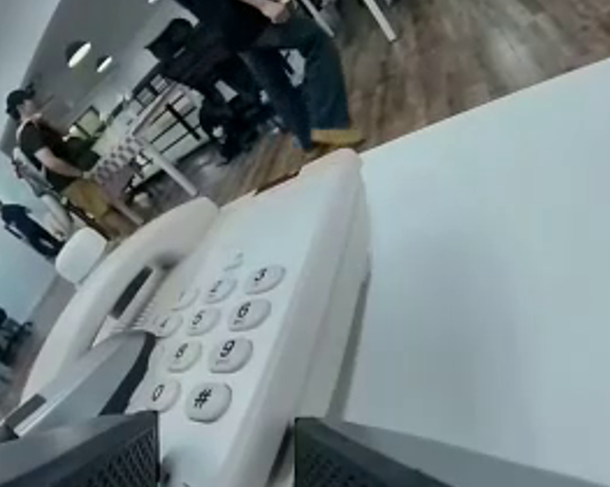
> Between the spot at pixel column 219, row 121 and the spot at pixel column 383, row 8, what's the distance, in meters?
~2.09 m
> Between the spot at pixel column 124, row 133 and the spot at pixel column 346, row 47, what's the distance, in meters?
~2.15 m
> Between the spot at pixel column 31, row 258 and the spot at pixel column 516, row 59, what's the distance, in meters?
~6.10 m
> Is the spot at pixel column 383, row 8 at a shallower depth than the spot at pixel column 219, row 121?
No
> Could you estimate how far the spot at pixel column 516, row 59 is from the camera, in meters?
~1.52 m
> If I'm looking through this camera, how far away is the spot at pixel column 374, row 40, in meters?
~2.73 m
> Where along the depth axis is the spot at pixel column 346, row 47, counting from the camera, in meters?
~3.04 m
